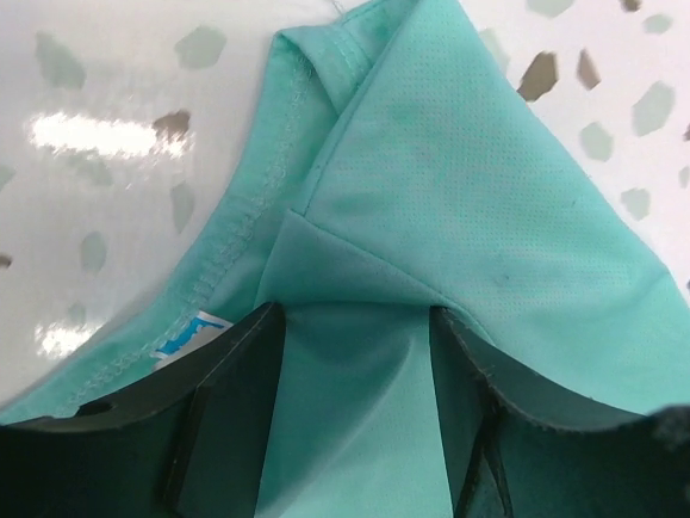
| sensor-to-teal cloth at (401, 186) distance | 15.1 cm |
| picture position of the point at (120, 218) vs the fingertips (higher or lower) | Higher |
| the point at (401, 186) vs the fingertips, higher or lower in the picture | Higher |
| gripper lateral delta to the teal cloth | Right 1.5 cm |
